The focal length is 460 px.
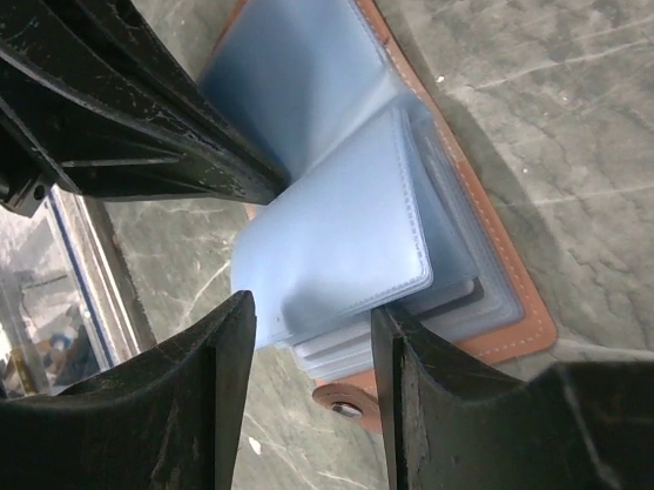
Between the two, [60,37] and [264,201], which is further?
[264,201]

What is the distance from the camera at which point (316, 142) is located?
6.49 inches

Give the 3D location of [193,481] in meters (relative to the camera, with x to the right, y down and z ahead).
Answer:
(-0.026, 0.045, 0.088)

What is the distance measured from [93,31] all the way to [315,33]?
71 millimetres

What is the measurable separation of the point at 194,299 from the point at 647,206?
0.225 meters

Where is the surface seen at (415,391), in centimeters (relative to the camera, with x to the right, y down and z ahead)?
(1.6, 2.7, 8.4)

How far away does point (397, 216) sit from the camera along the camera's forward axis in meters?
0.121

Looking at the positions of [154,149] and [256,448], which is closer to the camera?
[154,149]

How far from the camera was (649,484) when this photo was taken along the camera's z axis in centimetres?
2.9

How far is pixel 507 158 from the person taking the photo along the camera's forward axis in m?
0.128

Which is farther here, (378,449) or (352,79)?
(378,449)

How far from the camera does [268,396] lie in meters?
0.234

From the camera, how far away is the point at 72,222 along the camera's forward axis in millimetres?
387

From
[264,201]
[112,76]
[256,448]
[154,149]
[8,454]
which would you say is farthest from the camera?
[256,448]

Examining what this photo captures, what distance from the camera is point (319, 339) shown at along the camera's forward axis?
160mm

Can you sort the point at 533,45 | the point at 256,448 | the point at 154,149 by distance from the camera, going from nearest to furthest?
the point at 533,45, the point at 154,149, the point at 256,448

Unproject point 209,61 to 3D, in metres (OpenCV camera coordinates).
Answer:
(-0.053, -0.082, 0.207)

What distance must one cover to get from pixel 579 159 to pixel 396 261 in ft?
0.174

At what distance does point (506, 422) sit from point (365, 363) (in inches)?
4.74

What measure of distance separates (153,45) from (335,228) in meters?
0.086

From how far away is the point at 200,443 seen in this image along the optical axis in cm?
9.3

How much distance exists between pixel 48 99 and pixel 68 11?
3.0 cm

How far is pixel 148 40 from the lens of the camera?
0.150m
